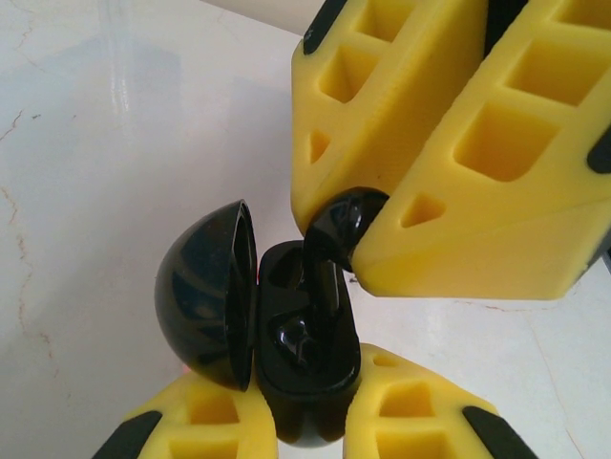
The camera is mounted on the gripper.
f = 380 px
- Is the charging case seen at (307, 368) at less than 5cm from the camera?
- No
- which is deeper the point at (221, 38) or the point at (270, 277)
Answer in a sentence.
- The point at (221, 38) is the more distant one.
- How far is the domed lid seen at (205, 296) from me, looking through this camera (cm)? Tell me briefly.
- 7.0cm or so.
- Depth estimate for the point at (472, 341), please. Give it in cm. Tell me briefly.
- About 22.8cm from the camera.
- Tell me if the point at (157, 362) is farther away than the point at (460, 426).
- Yes
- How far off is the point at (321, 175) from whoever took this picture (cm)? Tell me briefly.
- 6.9cm from the camera.
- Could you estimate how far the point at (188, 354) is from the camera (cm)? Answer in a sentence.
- The depth is 7.0cm.
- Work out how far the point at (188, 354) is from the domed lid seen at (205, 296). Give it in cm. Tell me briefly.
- Estimated: 1.1cm.
